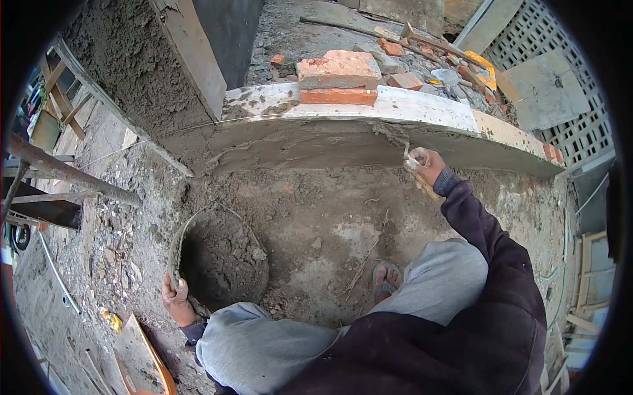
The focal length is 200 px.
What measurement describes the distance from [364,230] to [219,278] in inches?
18.04

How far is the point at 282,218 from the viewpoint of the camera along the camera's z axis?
619mm

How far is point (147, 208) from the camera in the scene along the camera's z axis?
570mm

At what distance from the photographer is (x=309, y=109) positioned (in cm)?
37.6

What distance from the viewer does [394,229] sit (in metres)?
0.652

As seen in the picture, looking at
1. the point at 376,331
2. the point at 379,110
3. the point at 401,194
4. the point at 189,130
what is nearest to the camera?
the point at 376,331

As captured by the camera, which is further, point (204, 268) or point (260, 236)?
point (260, 236)

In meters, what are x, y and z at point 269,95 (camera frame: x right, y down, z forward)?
(-0.092, -0.253, 0.378)

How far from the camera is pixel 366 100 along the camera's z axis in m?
0.364

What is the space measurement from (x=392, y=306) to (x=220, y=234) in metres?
0.446

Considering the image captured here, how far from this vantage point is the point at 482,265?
0.731 feet

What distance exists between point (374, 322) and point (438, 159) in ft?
1.106

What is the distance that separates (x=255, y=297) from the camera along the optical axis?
0.448m

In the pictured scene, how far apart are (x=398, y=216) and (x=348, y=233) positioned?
0.195 meters

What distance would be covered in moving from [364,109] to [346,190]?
30.1cm

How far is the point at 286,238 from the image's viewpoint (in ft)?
1.981

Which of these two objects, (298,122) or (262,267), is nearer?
(298,122)

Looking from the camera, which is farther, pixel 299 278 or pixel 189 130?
pixel 299 278

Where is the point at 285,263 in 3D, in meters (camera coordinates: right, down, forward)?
(-0.077, 0.147, 0.573)

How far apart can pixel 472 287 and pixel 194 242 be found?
61.4 centimetres

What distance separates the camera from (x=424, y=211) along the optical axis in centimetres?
66.6

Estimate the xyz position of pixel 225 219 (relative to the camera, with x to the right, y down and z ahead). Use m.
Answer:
(-0.209, 0.018, 0.461)

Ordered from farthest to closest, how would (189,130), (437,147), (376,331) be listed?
(437,147)
(189,130)
(376,331)
